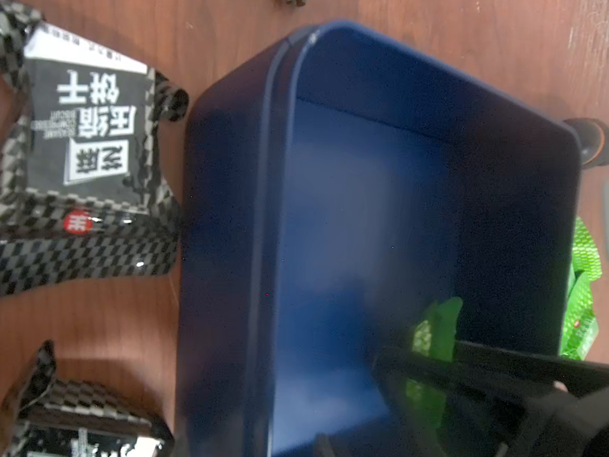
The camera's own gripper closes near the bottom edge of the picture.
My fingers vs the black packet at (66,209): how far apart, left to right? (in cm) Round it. Left 5 cm.
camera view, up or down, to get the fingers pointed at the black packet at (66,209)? Up.
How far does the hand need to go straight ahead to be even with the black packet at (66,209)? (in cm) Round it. 2 cm.
